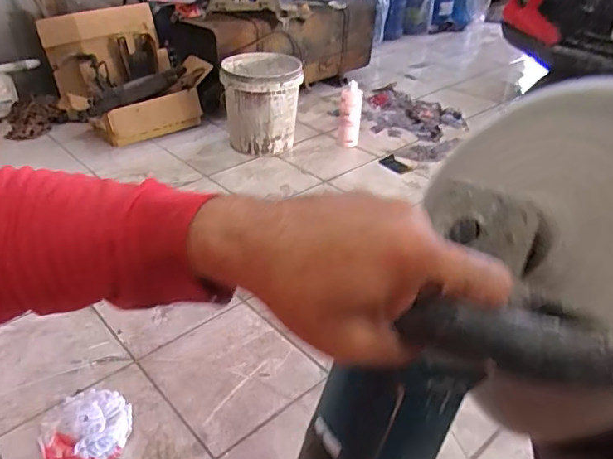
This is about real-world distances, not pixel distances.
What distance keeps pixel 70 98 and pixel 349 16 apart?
1339mm

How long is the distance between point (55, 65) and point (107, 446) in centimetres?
148.2

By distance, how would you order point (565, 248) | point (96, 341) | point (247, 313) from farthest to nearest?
point (247, 313), point (96, 341), point (565, 248)

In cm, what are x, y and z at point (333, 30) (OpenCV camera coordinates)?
(12.5, -93.7, 236.1)

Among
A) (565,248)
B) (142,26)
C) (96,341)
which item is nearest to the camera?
(565,248)

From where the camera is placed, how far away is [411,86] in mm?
2658

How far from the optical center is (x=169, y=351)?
42.82 inches

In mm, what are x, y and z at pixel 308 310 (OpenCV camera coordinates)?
(0, 38, 236)

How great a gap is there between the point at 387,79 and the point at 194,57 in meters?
1.093

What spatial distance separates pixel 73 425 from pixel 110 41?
152.8 centimetres

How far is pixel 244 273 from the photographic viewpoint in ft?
0.809

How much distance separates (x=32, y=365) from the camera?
1.026 meters

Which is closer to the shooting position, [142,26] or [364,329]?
[364,329]

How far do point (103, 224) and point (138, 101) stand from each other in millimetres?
1707

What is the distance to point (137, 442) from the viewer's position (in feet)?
2.971

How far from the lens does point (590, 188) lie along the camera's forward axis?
0.352 m

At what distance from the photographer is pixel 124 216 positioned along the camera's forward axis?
10.38 inches

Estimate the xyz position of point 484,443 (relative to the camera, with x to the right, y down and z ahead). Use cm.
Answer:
(32.3, 39.3, 95.6)

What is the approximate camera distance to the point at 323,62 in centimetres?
235.6

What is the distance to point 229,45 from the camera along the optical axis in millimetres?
2075

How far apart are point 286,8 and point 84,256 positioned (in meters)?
2.020

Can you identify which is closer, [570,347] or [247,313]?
[570,347]

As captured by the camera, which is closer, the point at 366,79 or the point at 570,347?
the point at 570,347
